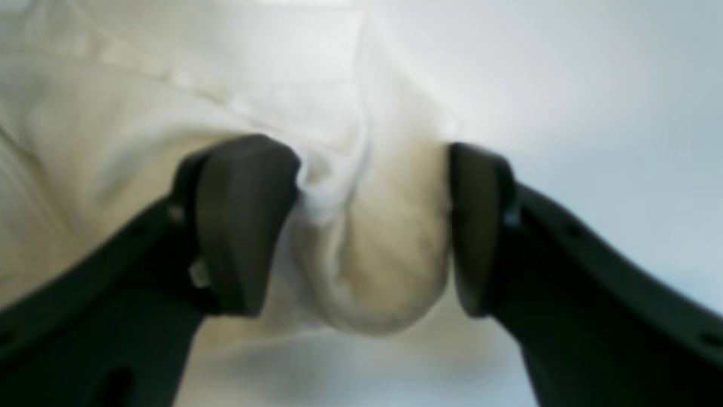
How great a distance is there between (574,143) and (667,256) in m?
0.04

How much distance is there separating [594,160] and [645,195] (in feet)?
0.05

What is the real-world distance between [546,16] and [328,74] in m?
0.06

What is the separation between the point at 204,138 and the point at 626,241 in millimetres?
112

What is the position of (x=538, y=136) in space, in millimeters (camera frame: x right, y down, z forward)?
(45, -17, 105)

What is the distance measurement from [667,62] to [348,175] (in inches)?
3.16

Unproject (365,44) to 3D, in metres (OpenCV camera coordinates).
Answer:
(0.001, -0.041, 0.105)

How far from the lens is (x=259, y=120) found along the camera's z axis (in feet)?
0.36

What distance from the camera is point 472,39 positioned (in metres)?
0.11

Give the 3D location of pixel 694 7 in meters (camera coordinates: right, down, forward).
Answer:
(0.077, -0.045, 0.094)

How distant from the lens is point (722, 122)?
95mm

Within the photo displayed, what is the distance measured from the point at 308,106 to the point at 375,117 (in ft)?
0.06

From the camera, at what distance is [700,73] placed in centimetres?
9.5

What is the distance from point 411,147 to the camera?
4.12 inches

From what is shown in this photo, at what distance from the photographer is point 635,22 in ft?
0.32

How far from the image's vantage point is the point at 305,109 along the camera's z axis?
10.8cm

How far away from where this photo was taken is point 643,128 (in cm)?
9.9

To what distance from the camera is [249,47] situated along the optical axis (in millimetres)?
107
